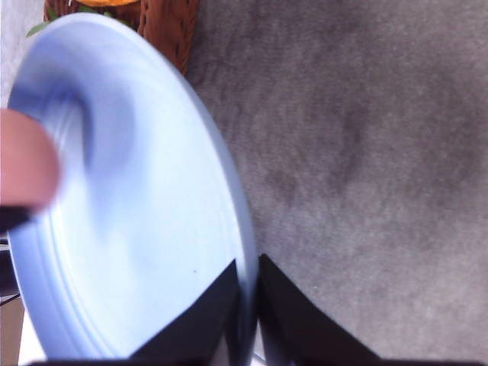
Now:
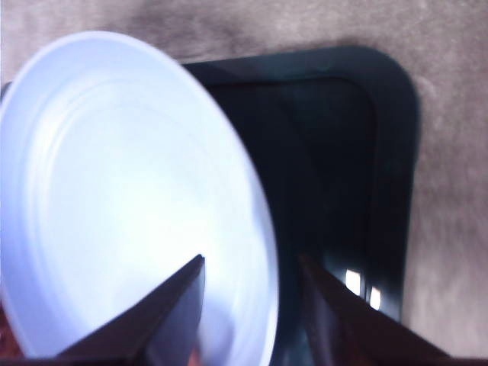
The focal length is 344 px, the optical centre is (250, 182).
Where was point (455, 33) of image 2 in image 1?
out of view
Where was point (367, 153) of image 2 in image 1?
out of view
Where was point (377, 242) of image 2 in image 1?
out of view
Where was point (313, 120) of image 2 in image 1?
out of view
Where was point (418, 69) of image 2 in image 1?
out of view
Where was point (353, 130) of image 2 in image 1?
out of view
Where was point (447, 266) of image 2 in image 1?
out of view
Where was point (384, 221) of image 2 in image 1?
out of view
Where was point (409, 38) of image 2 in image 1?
out of view
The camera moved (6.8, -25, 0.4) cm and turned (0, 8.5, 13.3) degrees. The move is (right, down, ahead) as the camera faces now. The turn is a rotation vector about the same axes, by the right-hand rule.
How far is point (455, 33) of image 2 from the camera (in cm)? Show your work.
In image 1: out of view, so can't triangulate
Estimated depth ≈ 10.5 cm
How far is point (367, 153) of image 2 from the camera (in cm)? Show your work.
In image 1: out of view, so can't triangulate
Estimated depth ≈ 11.9 cm
